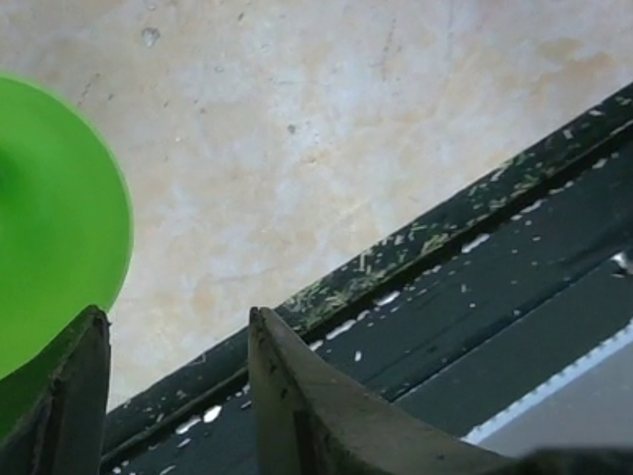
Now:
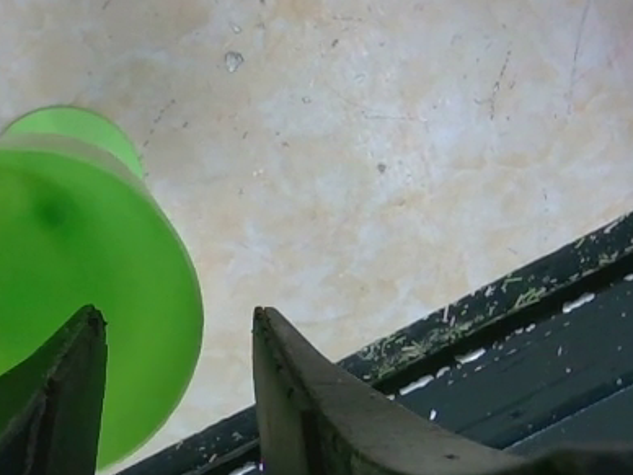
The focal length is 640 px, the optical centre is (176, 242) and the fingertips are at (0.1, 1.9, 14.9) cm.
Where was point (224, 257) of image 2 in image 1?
[155, 219]
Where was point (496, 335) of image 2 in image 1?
[407, 278]
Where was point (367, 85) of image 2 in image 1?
[273, 54]
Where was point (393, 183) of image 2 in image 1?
[304, 142]
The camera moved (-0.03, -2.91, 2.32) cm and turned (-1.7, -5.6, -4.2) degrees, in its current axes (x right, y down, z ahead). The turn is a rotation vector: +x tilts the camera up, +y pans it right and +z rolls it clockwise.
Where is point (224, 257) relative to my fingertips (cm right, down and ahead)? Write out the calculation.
Match in image 1: (155, 219)
Lens distortion: small
Without the rotation = (155, 219) rotated by (1.7, 5.6, 4.2) degrees = (220, 201)
Shift in y = 201 - 257 = -56 px
Pixels from centre = 201 - 242 = -41 px
Depth = (focal length · move down - pixels from centre · move ahead) / shift = (640 · (-2.91) - (-41) · 2.32) / (-56) = (-1862.4 - (-95.12)) / (-56) = -1767.28 / (-56) = 31.6 cm
Right of the camera = (x - centre x) · depth / focal length = (224 - 176) · 31.6 / 640 = 2.4 cm
Down from the camera = (y - centre y) · depth / focal length = (257 - 242) · 31.6 / 640 = 0.7 cm
Offset = (right, down, depth) - fingertips = (2.4, 0.7, 31.6) - (0.1, 1.9, 14.9) = (2.3, -1.2, 16.7) cm
Between the fingers? no
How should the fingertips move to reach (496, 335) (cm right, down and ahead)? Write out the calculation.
Match in image 1: (407, 278)
Lens distortion: small
Without the rotation = (407, 278) rotated by (1.7, 5.6, 4.2) degrees = (477, 280)
Shift in y = 280 - 335 = -55 px
Pixels from centre = 280 - 242 = 38 px
Depth = (focal length · move down - pixels from centre · move ahead) / shift = (640 · (-2.91) - 38 · 2.32) / (-55) = (-1862.4 - 88.16) / (-55) = -1950.56 / (-55) = 35.5 cm
Right of the camera ≈ 18.0 cm
Down from the camera ≈ 5.2 cm
Offset = (right, down, depth) - fingertips = (18.0, 5.2, 35.5) - (0.1, 1.9, 14.9) = (17.9, 3.3, 20.6) cm
Between the fingers? no
